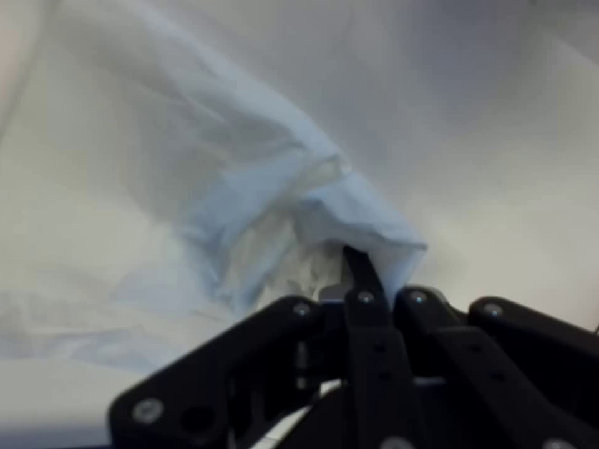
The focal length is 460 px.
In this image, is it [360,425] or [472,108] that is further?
[472,108]

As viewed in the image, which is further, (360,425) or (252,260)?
(252,260)

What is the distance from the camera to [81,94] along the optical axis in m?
0.11

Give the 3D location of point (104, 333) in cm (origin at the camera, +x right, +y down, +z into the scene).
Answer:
(-6.8, 3.8, 15.8)

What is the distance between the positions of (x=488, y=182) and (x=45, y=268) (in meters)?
0.15

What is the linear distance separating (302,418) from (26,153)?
3.64 inches

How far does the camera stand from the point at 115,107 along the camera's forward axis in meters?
0.11

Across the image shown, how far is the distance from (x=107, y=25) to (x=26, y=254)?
7.0 centimetres

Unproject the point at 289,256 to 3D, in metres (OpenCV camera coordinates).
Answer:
(-0.004, 0.011, 0.162)

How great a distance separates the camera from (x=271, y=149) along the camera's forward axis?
0.14 m

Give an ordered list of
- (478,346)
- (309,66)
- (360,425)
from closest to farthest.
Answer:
(360,425) → (478,346) → (309,66)

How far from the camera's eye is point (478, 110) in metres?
0.15

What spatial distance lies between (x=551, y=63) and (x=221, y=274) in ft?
0.42

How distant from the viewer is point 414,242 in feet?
0.53

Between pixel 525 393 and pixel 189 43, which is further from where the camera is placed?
pixel 189 43

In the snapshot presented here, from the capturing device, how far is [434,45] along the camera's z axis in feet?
0.43

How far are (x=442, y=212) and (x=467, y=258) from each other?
0.03 meters

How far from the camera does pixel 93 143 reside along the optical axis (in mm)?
117

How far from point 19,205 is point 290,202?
3.08 inches

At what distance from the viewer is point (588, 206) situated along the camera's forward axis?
200 mm

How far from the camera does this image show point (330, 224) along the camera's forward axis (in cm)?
15.4

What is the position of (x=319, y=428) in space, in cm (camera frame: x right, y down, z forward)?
(0.4, 3.8, 8.4)

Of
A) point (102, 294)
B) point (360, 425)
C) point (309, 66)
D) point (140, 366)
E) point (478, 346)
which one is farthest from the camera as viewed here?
point (140, 366)
